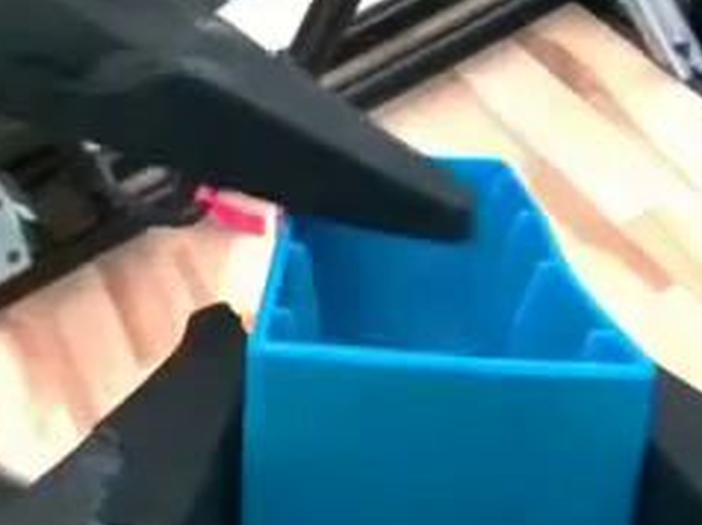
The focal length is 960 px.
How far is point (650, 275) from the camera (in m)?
0.491
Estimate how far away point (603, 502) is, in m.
0.076
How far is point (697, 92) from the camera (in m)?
0.567
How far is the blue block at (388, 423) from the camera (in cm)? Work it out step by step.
True size ≈ 3.1 cm
Endpoints: (247, 417), (648, 434)
Size in pixels = √((648 - 247)² + (434 - 417)²) = 401 px
Depth = focal length · true size / size in pixels = 960 · 3.1 / 401 = 7.4 cm
